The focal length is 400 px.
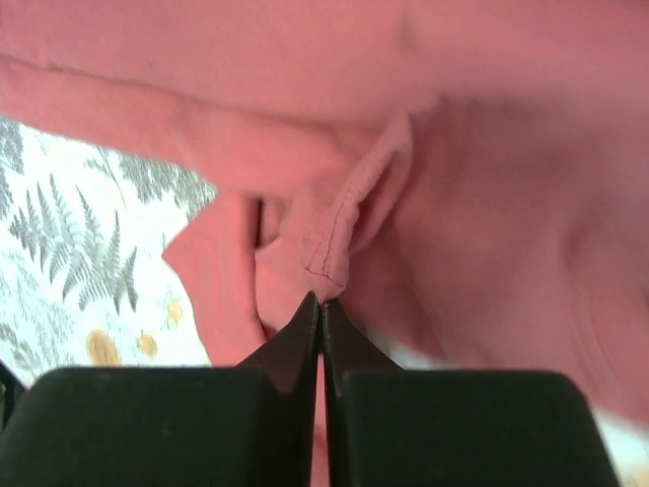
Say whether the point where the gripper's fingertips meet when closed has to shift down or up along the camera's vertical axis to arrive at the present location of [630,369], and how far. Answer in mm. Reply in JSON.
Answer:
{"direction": "down", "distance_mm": 25}

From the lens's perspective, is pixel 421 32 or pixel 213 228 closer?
pixel 421 32

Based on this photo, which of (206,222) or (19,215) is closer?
(206,222)

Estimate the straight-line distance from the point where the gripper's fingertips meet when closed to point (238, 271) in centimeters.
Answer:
7.1

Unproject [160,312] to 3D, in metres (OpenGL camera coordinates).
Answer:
(-0.110, -0.043, -0.265)

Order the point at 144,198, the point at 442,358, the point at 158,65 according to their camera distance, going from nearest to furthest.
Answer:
the point at 442,358 → the point at 158,65 → the point at 144,198

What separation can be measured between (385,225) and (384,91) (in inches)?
2.18

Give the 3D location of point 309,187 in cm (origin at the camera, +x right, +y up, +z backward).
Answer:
(-0.7, 2.7, -17.8)

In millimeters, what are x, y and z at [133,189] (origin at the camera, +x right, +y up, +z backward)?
(-122, 37, -252)

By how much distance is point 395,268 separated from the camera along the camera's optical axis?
17.1 cm

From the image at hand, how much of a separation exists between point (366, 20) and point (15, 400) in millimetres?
470

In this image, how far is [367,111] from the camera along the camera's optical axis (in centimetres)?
16.9

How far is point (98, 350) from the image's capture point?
308mm

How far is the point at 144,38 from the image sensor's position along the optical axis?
0.702 ft

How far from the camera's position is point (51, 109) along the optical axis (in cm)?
25.9

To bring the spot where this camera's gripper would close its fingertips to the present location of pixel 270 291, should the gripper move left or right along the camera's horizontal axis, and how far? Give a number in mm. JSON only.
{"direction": "left", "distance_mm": 26}

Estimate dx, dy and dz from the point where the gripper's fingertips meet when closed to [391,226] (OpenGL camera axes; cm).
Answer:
(3.0, 2.8, -1.9)

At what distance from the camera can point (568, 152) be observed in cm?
14.1

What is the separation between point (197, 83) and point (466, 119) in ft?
0.446

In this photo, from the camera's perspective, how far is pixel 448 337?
171mm

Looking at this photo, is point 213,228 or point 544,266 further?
point 213,228

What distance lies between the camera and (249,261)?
0.203 m

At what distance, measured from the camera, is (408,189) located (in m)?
0.165

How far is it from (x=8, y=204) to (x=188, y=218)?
0.654ft

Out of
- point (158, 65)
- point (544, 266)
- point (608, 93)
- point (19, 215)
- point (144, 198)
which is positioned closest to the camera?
point (608, 93)

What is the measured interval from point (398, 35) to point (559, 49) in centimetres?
5.8

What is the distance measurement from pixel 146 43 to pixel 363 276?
0.173 metres
